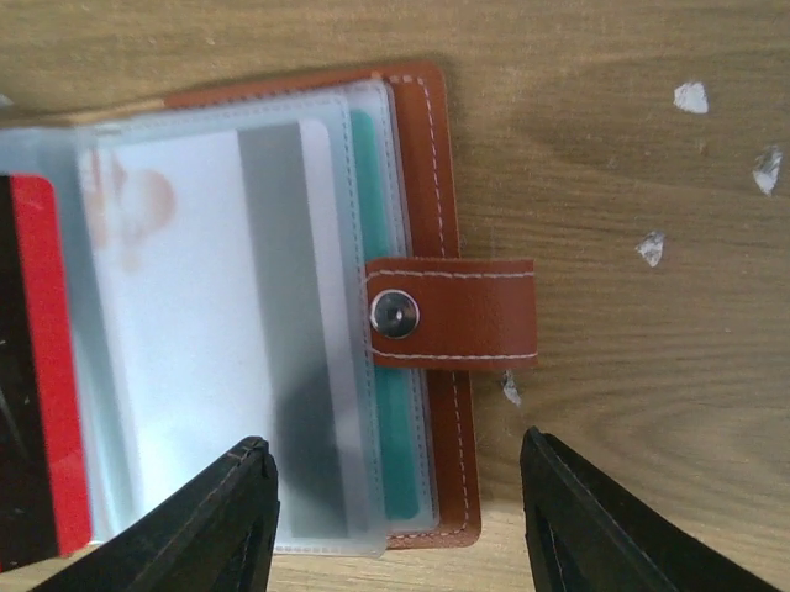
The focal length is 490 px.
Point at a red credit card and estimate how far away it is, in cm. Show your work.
Location: (45, 512)
Edges: (45, 180), (45, 558)
Apparent size = 558 - 180 = 378 px
Physical size ≈ 8.0 cm
Distance = focal length × physical size / apparent size = 490 × 8.0 / 378 = 10.4 cm
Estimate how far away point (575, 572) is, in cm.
7.8
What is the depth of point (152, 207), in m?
0.10
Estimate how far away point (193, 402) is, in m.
0.10
